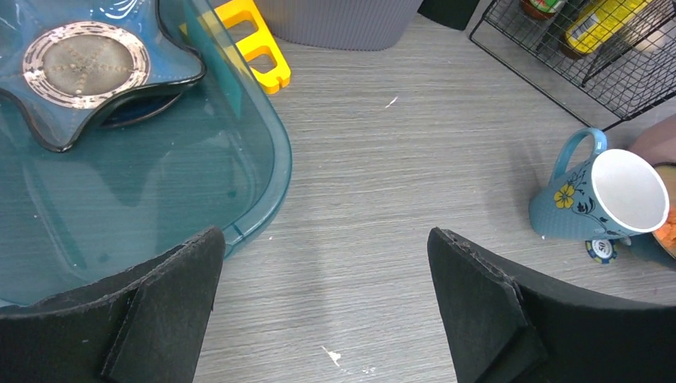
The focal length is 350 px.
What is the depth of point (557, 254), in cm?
39.9
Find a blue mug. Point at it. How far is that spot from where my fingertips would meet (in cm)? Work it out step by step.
Where the fingertips would meet: pixel (330, 235), depth ≈ 14.9 cm
Blue mug: pixel (590, 203), depth ≈ 31.2 cm
Forward = object depth - fingertip depth = 31.2 - 14.9 = 16.3 cm
Right of the fingertips ≈ 23.4 cm
Down from the fingertips ≈ -0.9 cm
Total distance = sqrt(forward^2 + right^2 + down^2) = sqrt(16.3^2 + 23.4^2 + (-0.9)^2) = 28.5 cm
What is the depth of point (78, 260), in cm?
30.8
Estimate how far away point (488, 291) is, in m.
0.095
